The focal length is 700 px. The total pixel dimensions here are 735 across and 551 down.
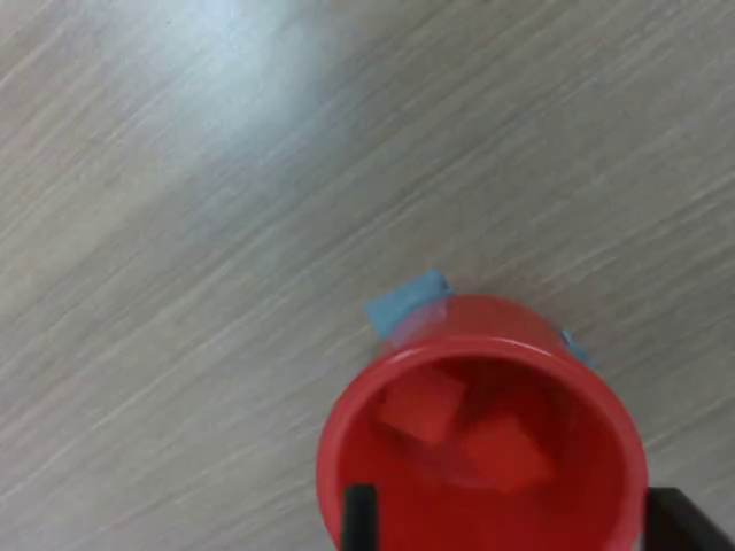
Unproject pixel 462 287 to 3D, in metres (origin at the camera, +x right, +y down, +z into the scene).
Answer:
(0.037, 0.004, 0.267)

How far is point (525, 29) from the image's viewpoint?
242 mm

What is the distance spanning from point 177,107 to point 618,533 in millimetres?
206

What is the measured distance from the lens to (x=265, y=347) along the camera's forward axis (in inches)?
11.16

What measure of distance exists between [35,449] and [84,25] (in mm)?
179

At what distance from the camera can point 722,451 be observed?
0.270m

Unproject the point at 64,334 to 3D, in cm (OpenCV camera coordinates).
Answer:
(-12.5, 2.4, 29.4)

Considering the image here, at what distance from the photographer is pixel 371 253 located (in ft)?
0.880

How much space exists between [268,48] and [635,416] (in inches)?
7.66

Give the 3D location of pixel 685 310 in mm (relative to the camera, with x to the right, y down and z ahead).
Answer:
(116, 12, 259)

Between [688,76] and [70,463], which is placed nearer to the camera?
[688,76]

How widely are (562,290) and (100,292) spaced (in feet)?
0.599

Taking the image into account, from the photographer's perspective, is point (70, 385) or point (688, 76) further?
point (70, 385)

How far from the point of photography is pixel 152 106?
0.869 ft

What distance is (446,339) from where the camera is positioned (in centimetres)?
20.5

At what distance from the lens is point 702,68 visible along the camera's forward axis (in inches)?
9.36

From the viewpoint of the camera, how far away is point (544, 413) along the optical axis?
0.862ft

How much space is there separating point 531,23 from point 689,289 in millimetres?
111

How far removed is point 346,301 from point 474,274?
51 millimetres

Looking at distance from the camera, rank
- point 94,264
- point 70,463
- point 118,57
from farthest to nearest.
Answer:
point 70,463
point 94,264
point 118,57

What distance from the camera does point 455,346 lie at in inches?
7.98

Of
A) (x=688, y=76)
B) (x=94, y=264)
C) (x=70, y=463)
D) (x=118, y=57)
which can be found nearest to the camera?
(x=688, y=76)
